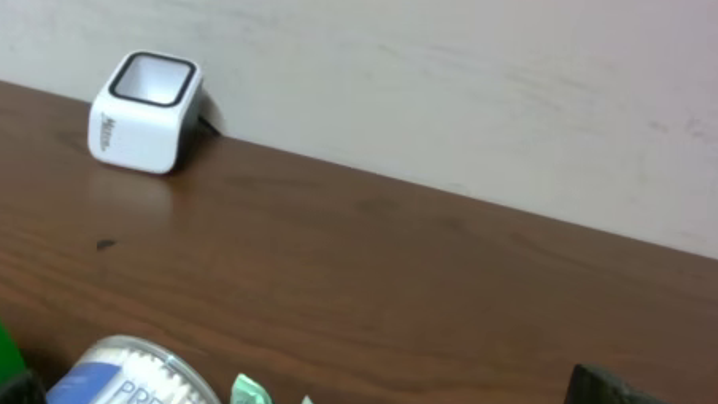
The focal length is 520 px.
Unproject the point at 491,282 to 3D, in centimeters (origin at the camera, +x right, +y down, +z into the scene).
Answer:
(11.7, 7.3, 47.9)

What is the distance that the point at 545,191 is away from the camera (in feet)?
2.073

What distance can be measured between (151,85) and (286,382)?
13.40 inches

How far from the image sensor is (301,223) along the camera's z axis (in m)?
0.484

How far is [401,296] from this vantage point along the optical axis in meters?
0.424

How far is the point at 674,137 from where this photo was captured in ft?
1.960

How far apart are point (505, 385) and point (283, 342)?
156 mm

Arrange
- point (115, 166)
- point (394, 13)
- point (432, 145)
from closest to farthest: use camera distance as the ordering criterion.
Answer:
point (115, 166) < point (394, 13) < point (432, 145)

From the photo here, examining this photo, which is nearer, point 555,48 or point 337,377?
point 337,377

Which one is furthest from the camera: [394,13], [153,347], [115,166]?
[394,13]

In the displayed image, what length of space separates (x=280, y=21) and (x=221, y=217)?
238mm

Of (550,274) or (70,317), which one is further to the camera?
(550,274)

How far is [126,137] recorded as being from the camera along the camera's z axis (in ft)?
1.553

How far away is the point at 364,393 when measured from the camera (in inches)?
12.67

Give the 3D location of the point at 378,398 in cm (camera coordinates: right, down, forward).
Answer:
(1.2, 12.3, 32.1)

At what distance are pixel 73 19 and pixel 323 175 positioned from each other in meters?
0.344

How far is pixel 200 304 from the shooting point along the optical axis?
0.351 m

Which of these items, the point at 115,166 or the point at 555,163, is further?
the point at 555,163

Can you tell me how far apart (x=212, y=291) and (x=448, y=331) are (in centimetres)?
18.2

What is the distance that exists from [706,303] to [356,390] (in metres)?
0.414

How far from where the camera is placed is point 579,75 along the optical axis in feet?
1.883

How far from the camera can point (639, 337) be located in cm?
46.3

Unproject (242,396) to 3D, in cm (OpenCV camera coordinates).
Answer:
(-6.2, 10.3, 26.2)
